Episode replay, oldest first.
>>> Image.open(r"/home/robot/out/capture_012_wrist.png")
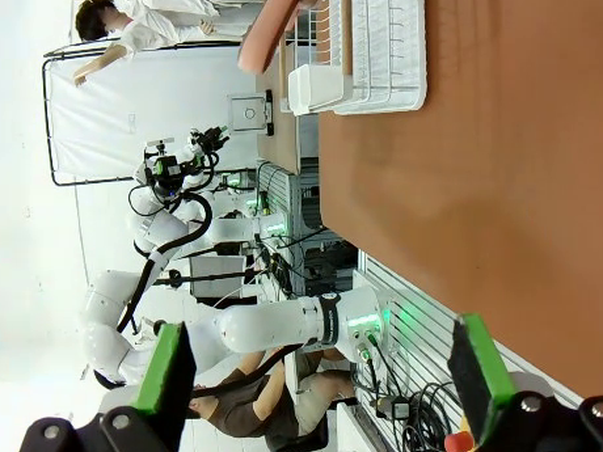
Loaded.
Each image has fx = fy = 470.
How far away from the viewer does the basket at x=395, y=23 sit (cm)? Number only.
67.2

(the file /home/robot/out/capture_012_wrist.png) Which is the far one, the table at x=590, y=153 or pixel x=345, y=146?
pixel x=345, y=146

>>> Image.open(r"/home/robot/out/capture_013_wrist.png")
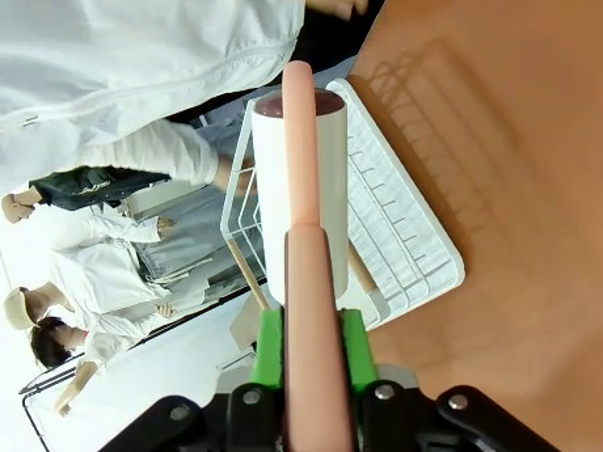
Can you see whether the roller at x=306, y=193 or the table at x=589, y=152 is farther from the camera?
table

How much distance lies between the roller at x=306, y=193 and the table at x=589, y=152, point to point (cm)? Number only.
29.4

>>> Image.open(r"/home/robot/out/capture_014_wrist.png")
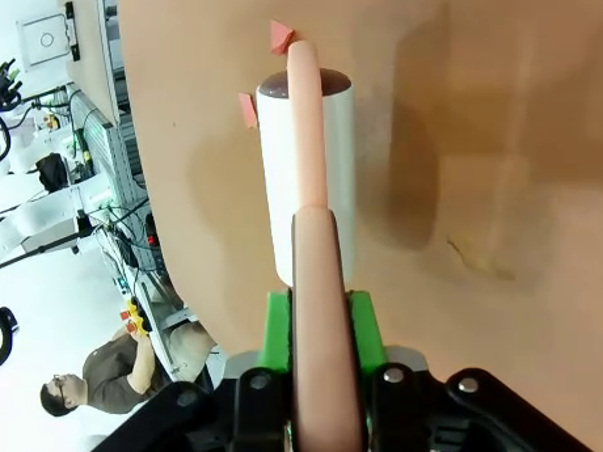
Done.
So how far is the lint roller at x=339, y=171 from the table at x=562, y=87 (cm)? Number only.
9.3

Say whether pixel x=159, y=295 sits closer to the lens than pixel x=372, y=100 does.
nope

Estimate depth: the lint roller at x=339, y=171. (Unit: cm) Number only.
19.1

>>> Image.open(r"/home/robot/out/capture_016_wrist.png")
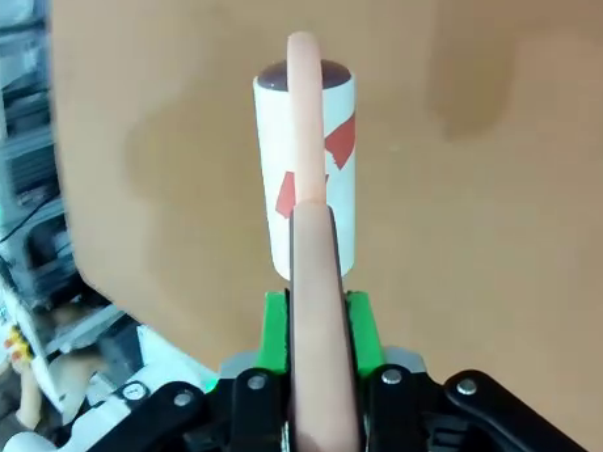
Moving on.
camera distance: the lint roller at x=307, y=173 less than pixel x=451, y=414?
nope

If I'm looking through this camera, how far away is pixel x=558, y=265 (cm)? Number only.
29.4

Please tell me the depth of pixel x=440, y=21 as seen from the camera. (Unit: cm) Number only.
28.8

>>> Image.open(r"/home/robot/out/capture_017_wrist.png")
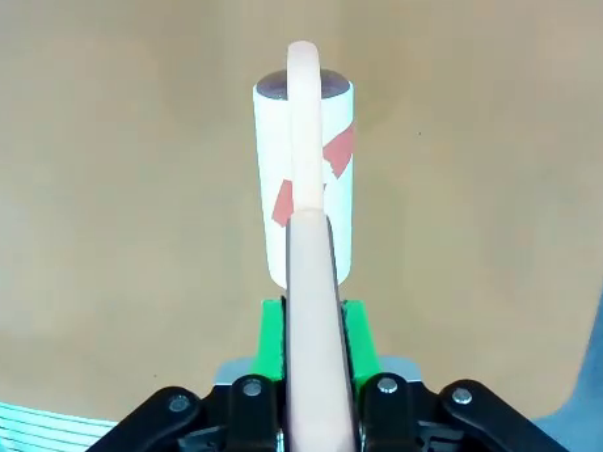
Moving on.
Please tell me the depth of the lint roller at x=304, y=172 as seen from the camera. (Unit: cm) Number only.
16.6

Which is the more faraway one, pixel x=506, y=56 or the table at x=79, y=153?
table at x=79, y=153

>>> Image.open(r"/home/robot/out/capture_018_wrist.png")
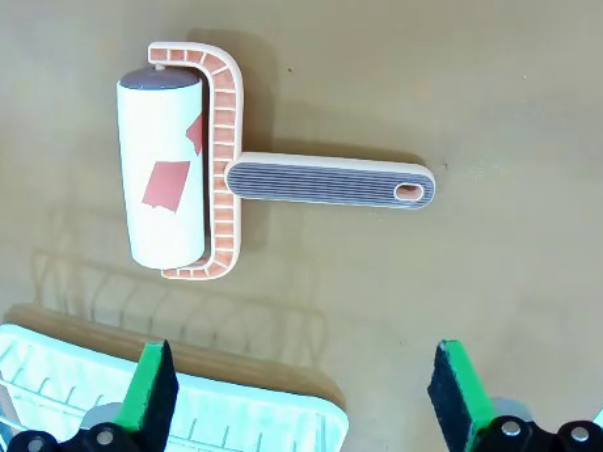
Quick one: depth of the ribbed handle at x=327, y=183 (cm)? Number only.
24.8

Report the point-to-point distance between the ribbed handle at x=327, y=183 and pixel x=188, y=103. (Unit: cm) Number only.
8.3

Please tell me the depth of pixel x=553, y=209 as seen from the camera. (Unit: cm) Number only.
26.2

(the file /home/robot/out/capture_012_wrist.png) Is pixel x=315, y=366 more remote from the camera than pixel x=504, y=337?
yep

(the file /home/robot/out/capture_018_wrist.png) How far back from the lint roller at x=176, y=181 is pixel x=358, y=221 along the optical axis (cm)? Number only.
4.4

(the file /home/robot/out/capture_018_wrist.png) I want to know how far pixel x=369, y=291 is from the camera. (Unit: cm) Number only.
30.8

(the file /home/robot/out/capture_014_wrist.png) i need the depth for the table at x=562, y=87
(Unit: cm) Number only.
14.5

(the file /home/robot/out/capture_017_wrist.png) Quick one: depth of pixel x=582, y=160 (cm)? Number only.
34.7

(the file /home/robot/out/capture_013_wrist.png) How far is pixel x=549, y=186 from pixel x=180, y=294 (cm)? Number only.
175.4

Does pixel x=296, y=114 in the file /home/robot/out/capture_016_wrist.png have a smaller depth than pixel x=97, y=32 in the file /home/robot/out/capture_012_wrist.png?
yep

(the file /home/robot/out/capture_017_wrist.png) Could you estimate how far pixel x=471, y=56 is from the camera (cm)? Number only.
32.6

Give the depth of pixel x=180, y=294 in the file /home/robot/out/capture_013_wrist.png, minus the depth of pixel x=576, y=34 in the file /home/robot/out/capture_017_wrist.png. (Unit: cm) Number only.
164.6

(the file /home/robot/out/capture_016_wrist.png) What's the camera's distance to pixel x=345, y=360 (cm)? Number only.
12.5

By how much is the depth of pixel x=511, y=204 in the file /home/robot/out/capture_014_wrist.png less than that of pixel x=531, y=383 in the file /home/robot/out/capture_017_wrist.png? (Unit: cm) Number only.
25.8

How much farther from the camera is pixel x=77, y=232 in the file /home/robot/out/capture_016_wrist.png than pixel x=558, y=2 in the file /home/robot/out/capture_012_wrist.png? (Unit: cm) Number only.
36.8

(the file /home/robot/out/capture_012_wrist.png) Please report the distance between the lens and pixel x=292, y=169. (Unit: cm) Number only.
221.1

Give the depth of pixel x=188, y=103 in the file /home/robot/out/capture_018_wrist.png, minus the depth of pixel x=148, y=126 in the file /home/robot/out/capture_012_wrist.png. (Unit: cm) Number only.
-322.0

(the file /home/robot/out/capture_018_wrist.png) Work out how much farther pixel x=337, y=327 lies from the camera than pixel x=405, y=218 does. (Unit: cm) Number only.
4.9

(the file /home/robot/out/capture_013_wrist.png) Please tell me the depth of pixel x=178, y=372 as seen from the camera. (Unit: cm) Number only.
327.2

